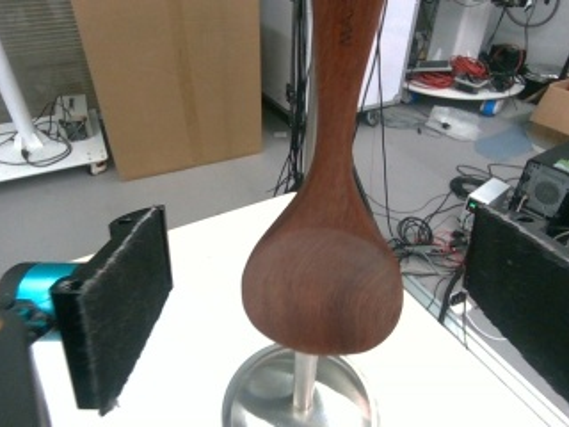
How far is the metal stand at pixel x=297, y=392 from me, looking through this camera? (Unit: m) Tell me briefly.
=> About 0.34 m from the camera.
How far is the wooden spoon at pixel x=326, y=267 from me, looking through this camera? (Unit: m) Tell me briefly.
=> About 0.16 m from the camera.
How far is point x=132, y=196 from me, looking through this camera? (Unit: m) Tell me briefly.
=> About 1.71 m from the camera.
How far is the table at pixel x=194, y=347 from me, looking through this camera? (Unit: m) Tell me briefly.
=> About 0.41 m from the camera.
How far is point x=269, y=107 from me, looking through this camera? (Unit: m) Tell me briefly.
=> About 2.47 m from the camera.
